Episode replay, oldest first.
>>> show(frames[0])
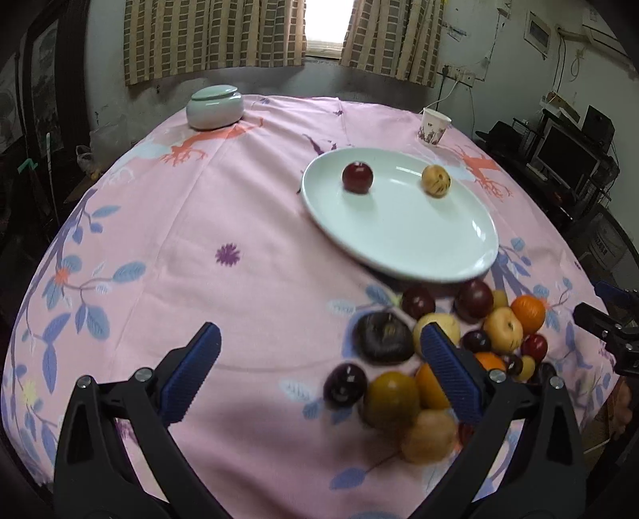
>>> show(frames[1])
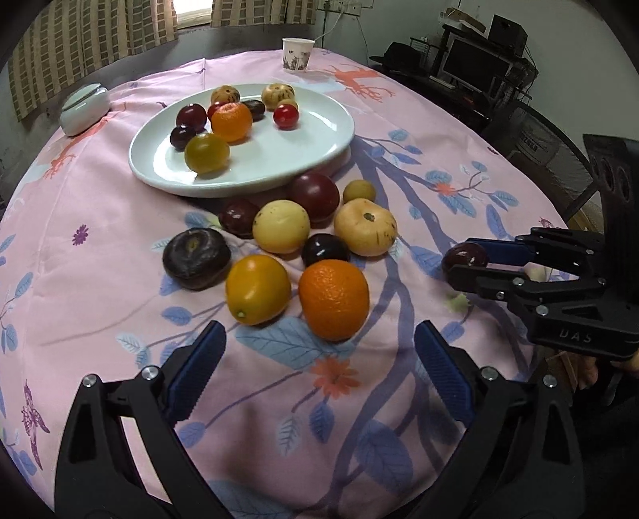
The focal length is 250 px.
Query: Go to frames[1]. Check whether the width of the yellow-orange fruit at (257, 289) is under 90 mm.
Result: Yes.
